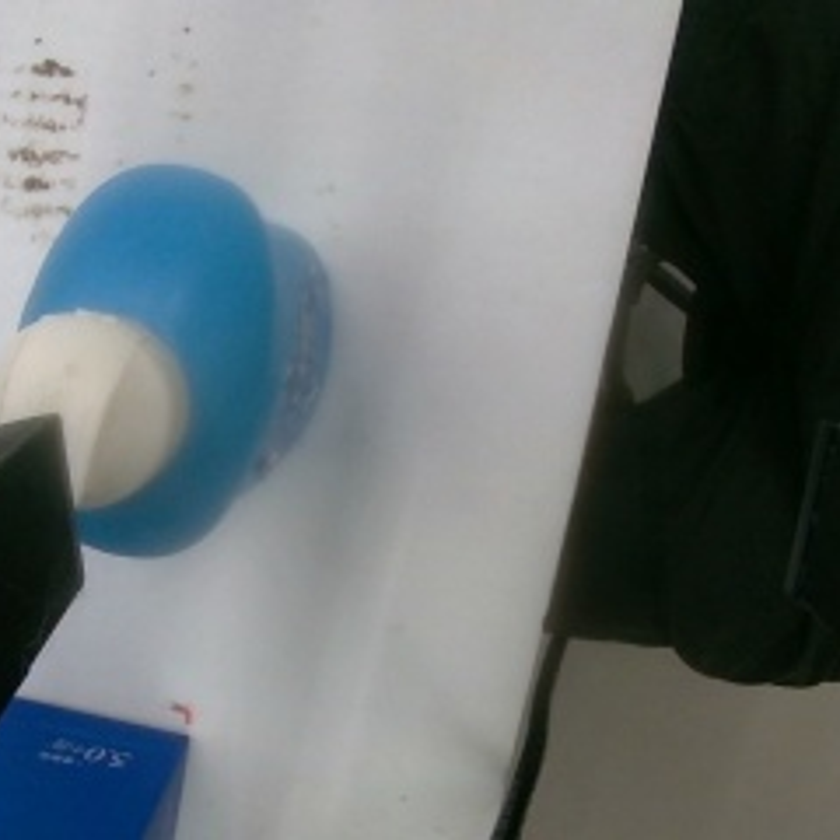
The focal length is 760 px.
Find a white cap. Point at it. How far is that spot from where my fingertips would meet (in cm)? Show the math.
Where the fingertips would meet: at (422, 471), depth ≈ 11.4 cm
White cap: at (92, 407), depth ≈ 11.9 cm
Ahead = object depth - fingertip depth = 11.9 - 11.4 = 0.5 cm
Right of the fingertips ≈ -5.1 cm
Down from the fingertips ≈ -1.0 cm
Straight-line distance = sqrt(ahead^2 + right^2 + down^2) = sqrt(0.5^2 + (-5.1)^2 + (-1.0)^2) = 5.2 cm
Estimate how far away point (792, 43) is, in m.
0.374
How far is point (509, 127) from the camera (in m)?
0.298
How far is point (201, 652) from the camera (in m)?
0.330
